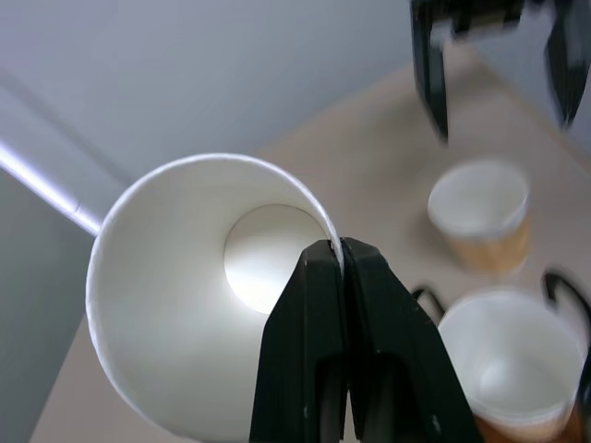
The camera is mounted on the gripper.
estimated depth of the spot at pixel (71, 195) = 89.5 cm
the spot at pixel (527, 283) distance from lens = 29.2 cm
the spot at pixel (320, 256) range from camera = 8.0 cm
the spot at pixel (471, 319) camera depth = 23.8 cm
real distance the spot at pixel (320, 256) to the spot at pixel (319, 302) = 1.5 cm
